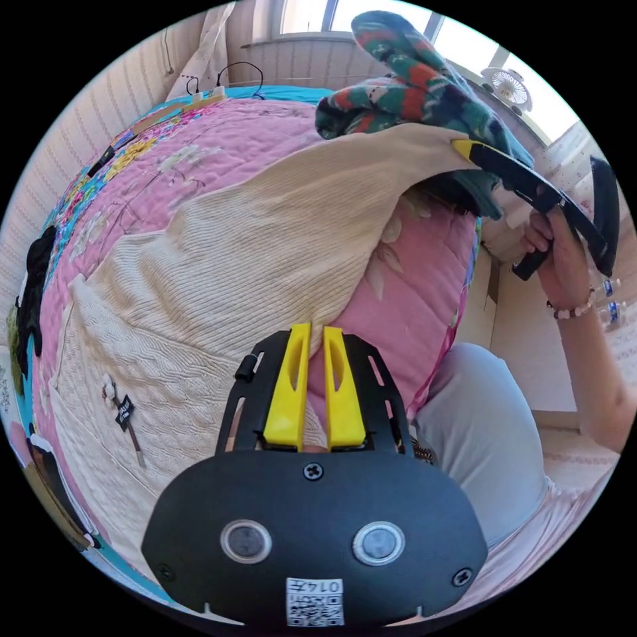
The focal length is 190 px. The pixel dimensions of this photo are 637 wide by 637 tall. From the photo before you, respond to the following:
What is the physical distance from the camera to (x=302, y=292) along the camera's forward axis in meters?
0.197

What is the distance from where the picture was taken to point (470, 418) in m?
0.220

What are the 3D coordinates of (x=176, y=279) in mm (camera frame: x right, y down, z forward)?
(-167, -53, 174)

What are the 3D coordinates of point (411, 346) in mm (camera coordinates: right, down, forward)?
(116, 27, 224)

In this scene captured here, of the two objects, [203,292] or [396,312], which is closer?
[203,292]

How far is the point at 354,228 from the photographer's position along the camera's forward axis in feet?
0.733

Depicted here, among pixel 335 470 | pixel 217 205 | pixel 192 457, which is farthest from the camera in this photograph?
pixel 217 205

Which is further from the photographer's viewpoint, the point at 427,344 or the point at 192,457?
the point at 427,344

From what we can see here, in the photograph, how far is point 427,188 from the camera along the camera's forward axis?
0.823ft

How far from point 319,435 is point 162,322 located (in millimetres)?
219

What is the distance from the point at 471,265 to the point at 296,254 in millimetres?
325

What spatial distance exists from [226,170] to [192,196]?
0.271ft

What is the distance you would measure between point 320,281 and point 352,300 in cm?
4.4

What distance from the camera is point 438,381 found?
11.03 inches

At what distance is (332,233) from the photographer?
8.71 inches

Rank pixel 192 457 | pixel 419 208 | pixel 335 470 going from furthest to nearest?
pixel 419 208 > pixel 192 457 > pixel 335 470

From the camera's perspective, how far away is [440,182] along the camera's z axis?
0.697 ft

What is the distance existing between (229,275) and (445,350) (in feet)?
1.066

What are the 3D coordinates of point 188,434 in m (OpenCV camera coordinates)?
(-0.152, 0.125, 0.159)

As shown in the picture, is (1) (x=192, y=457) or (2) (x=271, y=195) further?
(2) (x=271, y=195)

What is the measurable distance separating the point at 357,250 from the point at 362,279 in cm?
3.7

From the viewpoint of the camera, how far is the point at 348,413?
69 millimetres

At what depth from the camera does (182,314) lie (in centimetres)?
17.4
